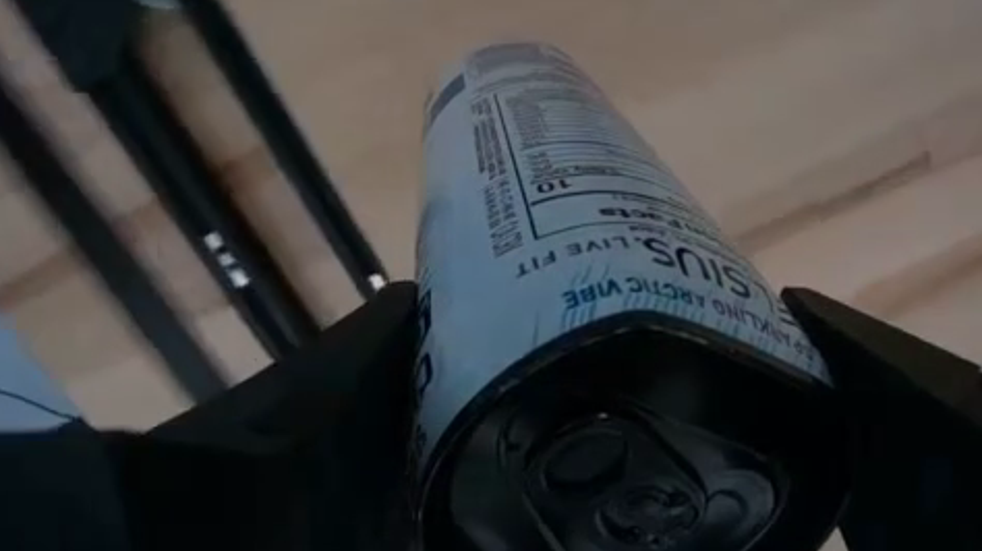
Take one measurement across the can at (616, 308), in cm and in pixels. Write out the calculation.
Real size ≈ 4.9 cm
Edge pixels: (419, 308), (786, 308)
Size in pixels = 786 − 419 = 367 px
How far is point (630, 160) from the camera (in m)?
0.112
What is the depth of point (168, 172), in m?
0.288
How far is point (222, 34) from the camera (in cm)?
27.5
